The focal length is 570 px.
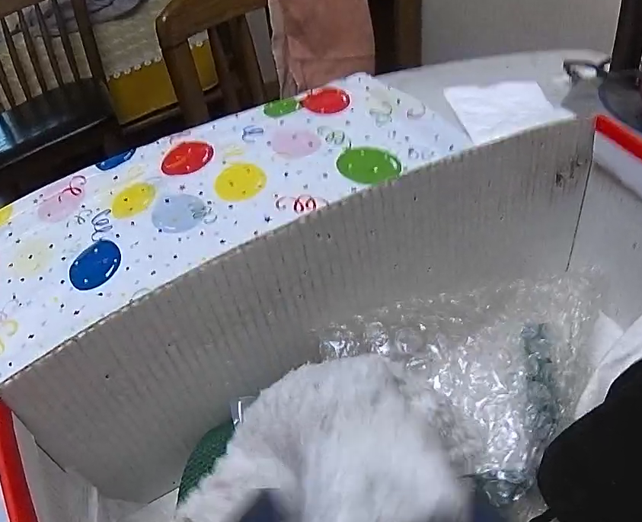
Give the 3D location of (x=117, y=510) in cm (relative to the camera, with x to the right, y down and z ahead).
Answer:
(-9.0, 10.3, 21.8)

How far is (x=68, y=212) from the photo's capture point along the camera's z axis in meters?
0.421

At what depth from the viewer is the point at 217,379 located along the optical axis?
0.213 metres

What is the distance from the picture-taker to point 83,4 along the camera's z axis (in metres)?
1.384

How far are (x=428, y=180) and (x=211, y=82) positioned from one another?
1744 mm

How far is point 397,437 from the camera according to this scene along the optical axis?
12.3 cm

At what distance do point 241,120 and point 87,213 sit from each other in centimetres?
14.9

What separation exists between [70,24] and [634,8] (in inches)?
60.12

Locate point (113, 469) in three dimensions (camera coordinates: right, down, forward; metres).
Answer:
(-0.084, 0.079, 0.207)

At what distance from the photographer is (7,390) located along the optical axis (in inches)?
6.53

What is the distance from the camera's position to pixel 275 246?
0.199 meters

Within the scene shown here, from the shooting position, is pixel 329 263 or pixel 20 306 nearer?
pixel 329 263

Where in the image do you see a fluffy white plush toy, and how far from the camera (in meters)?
(356, 468), 0.117 meters

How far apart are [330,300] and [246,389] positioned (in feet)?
0.158

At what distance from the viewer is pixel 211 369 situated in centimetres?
20.9

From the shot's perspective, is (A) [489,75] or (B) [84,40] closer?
(A) [489,75]

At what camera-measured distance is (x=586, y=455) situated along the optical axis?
7.31 inches

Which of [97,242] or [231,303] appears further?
[97,242]

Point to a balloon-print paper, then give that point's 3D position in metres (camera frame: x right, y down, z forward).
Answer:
(20, 285), at (-0.214, 0.009, 0.369)
